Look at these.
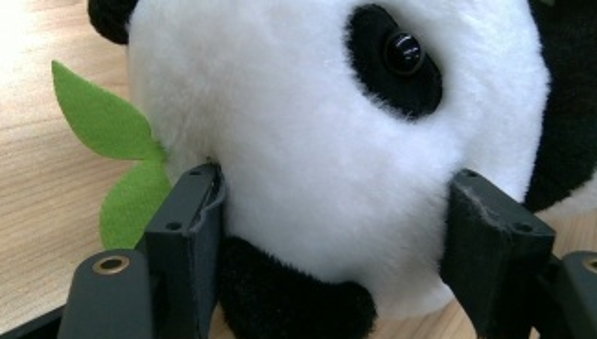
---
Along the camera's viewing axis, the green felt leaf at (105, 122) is 10.4 centimetres out.
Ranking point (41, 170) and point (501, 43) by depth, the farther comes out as point (41, 170).
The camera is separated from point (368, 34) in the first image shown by 9.7 centimetres.
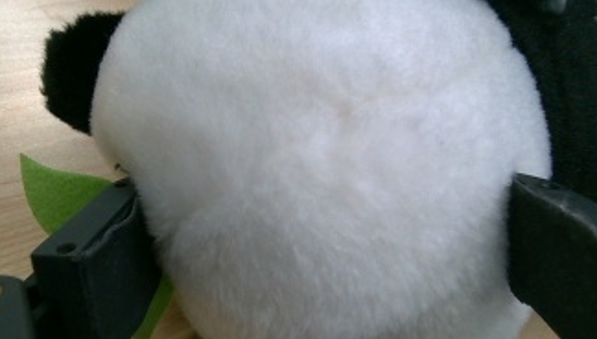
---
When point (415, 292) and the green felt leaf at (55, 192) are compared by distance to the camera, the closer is point (415, 292).
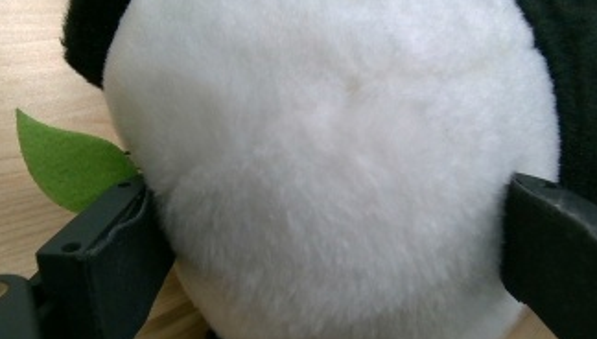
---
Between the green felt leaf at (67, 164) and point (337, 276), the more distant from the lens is the green felt leaf at (67, 164).
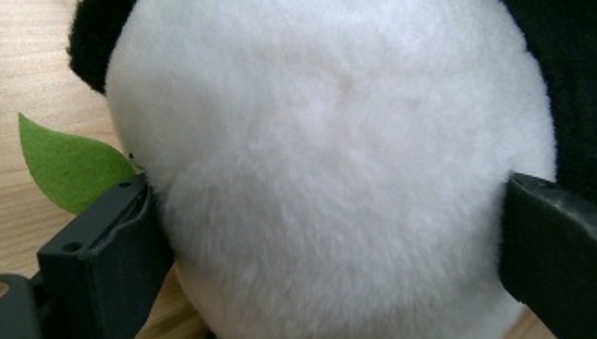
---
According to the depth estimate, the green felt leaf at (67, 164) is 10.7 centimetres from the camera.
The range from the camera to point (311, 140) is 7.8 centimetres.
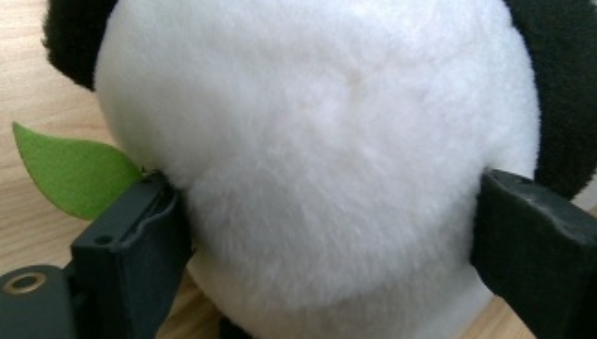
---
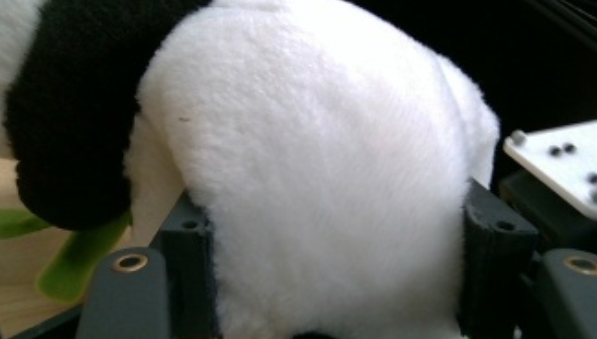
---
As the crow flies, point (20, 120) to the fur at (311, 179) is 7.7 centimetres.
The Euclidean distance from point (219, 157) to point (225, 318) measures 3.3 centimetres.
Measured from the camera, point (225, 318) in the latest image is 8.0 centimetres away.
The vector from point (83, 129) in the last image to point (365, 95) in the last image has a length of 7.1 centimetres.
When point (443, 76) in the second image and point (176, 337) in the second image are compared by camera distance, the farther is point (176, 337) in the second image.
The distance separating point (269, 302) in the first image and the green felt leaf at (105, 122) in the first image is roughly 6.3 centimetres.
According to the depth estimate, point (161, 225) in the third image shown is 9.0 centimetres from the camera.
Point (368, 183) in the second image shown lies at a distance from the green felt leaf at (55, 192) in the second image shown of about 8.5 centimetres.
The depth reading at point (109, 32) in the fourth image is 10.7 centimetres.
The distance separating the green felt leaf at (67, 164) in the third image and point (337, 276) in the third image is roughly 7.9 centimetres.
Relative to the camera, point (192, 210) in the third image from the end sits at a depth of 8.4 centimetres.
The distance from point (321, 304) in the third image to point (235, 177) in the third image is 3.0 centimetres.
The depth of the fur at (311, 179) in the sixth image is 7.8 centimetres.
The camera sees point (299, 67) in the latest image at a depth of 8.1 centimetres.
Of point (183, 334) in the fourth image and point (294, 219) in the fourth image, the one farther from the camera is point (183, 334) in the fourth image.
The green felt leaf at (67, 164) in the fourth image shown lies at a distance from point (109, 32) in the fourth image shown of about 3.8 centimetres.
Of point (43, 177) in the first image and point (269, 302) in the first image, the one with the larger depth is point (43, 177) in the first image.
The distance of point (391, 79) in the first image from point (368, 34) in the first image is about 1.2 centimetres.
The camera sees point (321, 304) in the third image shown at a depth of 7.7 centimetres.
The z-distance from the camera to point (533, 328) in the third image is 18.8 centimetres.
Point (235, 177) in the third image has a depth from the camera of 7.9 centimetres.
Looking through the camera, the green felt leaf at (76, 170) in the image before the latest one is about 10.5 centimetres away.
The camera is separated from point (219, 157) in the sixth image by 7.9 centimetres.
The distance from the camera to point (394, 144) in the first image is 9.8 centimetres.
